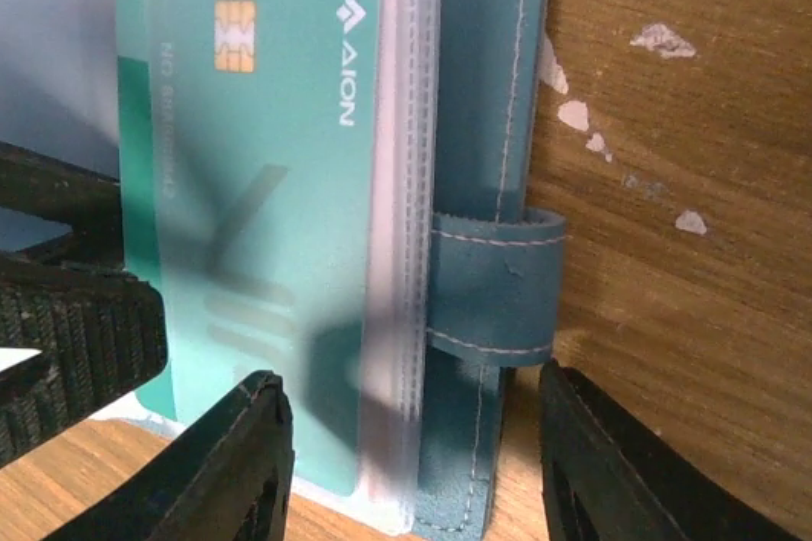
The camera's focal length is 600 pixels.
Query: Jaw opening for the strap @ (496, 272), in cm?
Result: 2
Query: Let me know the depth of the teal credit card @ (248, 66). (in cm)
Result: 9
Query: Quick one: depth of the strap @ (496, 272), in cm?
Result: 9
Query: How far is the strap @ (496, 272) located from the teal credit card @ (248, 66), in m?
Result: 0.05
